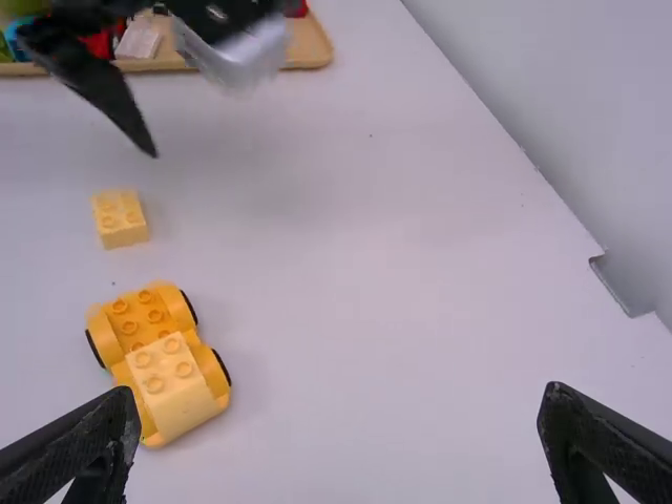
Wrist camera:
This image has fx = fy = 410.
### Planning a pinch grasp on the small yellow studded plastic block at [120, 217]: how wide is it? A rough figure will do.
In reality, the small yellow studded plastic block at [120, 217] is 34 mm wide.

